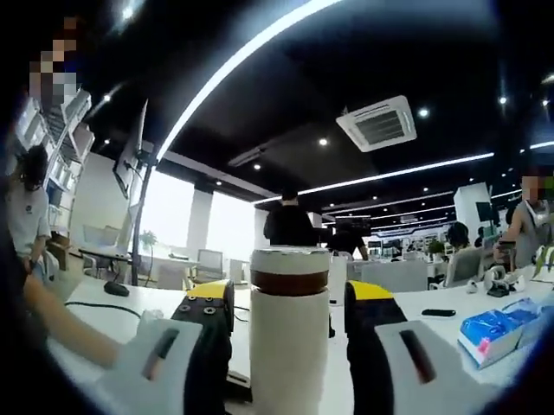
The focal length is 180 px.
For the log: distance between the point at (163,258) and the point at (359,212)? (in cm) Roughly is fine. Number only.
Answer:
578
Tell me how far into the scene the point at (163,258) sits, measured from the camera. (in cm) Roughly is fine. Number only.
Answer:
169
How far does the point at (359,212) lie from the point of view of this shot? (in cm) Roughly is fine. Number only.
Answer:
592
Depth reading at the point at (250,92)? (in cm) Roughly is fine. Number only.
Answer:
213
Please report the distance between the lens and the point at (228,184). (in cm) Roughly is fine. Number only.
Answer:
480
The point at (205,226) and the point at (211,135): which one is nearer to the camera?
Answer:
point at (211,135)
